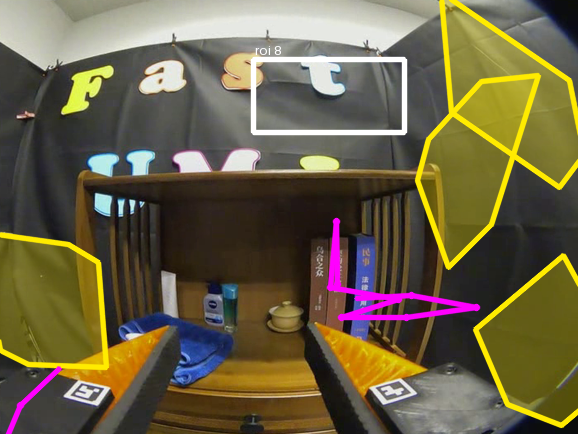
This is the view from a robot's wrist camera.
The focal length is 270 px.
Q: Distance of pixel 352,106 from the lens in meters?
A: 1.174
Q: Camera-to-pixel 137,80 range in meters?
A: 1.002
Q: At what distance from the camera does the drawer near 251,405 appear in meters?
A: 0.322
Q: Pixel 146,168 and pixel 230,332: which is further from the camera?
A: pixel 146,168
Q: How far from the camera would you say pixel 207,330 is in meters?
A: 0.470
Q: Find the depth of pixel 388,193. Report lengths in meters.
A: 0.525
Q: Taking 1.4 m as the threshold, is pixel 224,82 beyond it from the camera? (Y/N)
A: N
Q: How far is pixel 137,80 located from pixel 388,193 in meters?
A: 1.260
